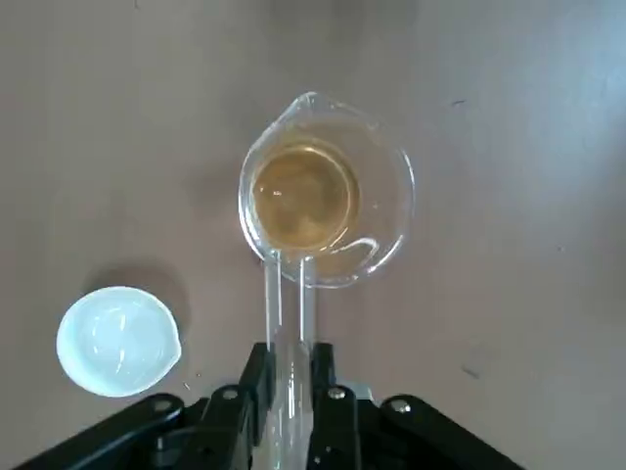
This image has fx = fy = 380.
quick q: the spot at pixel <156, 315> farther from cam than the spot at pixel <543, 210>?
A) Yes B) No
B
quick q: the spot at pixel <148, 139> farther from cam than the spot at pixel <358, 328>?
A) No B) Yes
A
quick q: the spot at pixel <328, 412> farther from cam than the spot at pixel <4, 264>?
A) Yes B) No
B
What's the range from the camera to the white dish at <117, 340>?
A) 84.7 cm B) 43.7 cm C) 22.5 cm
C
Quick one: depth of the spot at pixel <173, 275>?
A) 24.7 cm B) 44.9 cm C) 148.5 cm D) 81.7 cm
A
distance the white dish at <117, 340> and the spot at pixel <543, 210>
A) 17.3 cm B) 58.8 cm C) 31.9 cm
C
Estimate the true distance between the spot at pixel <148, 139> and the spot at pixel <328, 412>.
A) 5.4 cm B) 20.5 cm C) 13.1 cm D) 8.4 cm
B
